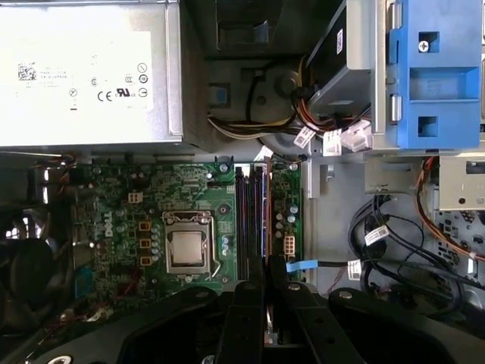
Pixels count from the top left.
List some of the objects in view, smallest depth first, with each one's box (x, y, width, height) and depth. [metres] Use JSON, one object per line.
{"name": "silver optical drive", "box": [0, 0, 213, 153], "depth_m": 0.165}
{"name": "silver optical drive", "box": [308, 0, 66, 115], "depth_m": 0.173}
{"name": "white cable connector", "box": [340, 119, 32, 33], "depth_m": 0.192}
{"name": "black cooling fan", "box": [0, 214, 72, 121], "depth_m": 0.219}
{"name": "black memory slot", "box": [235, 168, 14, 112], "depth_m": 0.303}
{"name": "black memory slot", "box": [250, 167, 12, 89], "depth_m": 0.303}
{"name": "black memory slot", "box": [242, 177, 9, 102], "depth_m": 0.307}
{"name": "black memory slot", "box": [249, 168, 9, 88], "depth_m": 0.308}
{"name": "green motherboard", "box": [70, 162, 167, 151], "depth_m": 0.314}
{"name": "black cable bundle", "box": [348, 195, 122, 123], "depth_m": 0.316}

